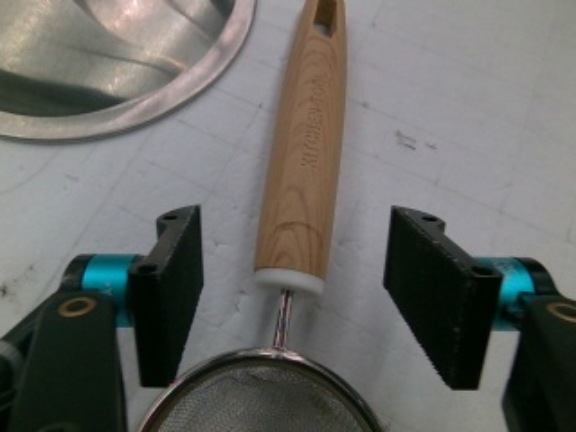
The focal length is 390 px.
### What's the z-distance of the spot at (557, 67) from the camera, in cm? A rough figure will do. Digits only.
17

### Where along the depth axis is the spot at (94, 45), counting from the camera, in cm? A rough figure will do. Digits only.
15

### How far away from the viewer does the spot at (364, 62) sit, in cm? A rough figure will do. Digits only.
16

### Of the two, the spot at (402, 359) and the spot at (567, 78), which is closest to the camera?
spot at (402, 359)

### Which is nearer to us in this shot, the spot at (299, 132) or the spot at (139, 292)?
spot at (139, 292)

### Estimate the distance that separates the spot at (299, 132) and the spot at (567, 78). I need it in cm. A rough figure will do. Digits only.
13

